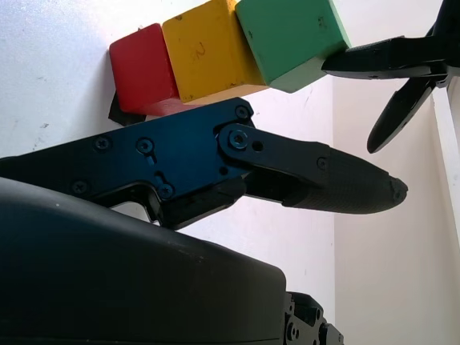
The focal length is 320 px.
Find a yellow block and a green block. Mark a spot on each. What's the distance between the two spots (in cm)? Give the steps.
Yellow block: pixel (211, 56), depth ≈ 18.4 cm
Green block: pixel (293, 35), depth ≈ 17.0 cm
Gap in the image plane ≈ 4.7 cm
Depth gap = 18.4 − 17.0 = 1.4 cm
Total distance = √(gap in the image plane² + depth gap²) = √(4.7² + 1.4²) = 4.9 cm
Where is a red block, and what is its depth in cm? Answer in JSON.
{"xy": [145, 83], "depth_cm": 20.6}
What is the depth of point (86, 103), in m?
0.197
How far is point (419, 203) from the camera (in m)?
0.719
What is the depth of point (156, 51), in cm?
19.8
